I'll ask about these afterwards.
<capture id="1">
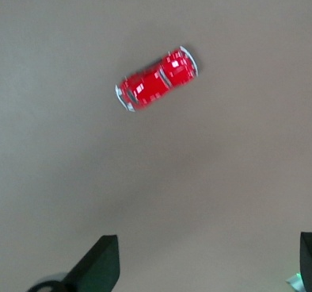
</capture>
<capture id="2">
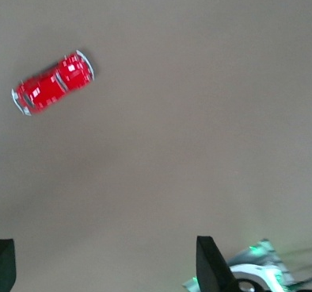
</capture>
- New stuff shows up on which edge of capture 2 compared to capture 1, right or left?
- Right
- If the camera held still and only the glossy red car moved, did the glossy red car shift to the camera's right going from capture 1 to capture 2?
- No
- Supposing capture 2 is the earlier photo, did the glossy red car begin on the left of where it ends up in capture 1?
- Yes
